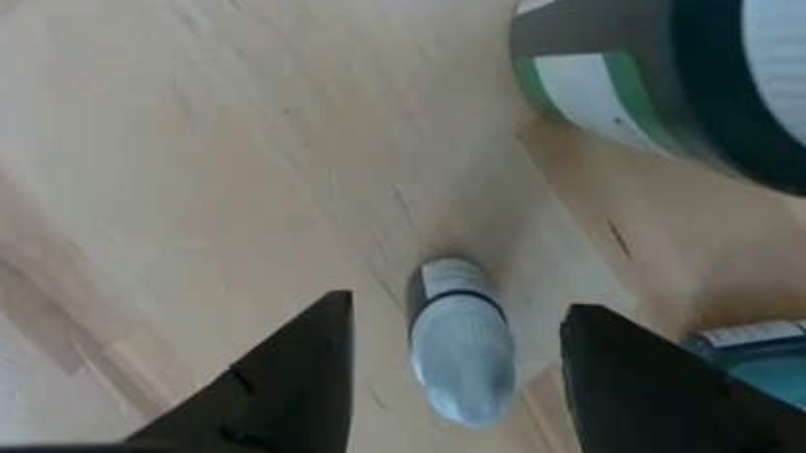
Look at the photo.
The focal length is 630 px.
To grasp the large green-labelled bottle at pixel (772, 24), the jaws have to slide right.
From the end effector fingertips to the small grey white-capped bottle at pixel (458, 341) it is 0.7 cm.
